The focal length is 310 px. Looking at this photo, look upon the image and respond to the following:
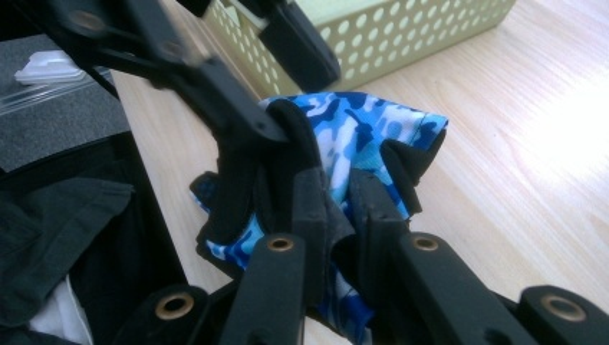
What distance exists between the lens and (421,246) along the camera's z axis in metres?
0.067

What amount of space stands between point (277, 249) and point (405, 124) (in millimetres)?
58

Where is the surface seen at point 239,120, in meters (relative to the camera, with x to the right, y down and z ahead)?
(-0.019, -0.016, 0.093)

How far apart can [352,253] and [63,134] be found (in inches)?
47.31

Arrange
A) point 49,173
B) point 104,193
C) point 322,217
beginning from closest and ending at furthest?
point 322,217, point 104,193, point 49,173

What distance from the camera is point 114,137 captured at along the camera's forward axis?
46.2 cm

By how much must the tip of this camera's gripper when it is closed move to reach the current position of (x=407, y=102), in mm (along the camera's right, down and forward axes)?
(80, -66, 155)

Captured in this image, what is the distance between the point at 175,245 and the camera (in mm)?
199

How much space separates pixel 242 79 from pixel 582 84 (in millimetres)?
312

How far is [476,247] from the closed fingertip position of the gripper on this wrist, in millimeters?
144

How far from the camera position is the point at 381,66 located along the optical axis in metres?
0.266

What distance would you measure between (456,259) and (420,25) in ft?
0.782

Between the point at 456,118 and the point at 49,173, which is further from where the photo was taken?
the point at 49,173

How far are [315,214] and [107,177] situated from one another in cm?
35.6

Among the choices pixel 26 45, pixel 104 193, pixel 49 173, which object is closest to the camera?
pixel 104 193

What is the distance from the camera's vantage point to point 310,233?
2.80 inches

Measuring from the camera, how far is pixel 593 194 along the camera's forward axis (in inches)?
8.88

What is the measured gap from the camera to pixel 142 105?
0.260 metres

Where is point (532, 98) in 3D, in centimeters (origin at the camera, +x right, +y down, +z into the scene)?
(20.3, -6.6, 27.5)

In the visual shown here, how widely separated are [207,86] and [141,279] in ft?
0.816

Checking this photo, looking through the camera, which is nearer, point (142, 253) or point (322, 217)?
point (322, 217)

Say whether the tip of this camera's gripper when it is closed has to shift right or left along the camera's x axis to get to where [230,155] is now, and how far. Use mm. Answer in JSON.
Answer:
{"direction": "left", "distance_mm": 33}

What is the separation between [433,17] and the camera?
25.0 centimetres

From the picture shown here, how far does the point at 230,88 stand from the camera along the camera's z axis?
0.346ft

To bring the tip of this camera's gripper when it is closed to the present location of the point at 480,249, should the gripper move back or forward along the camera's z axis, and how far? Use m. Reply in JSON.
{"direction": "forward", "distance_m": 0.090}

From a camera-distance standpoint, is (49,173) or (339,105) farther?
(49,173)

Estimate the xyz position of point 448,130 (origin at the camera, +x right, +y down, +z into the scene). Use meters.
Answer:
(0.118, -0.034, 0.254)
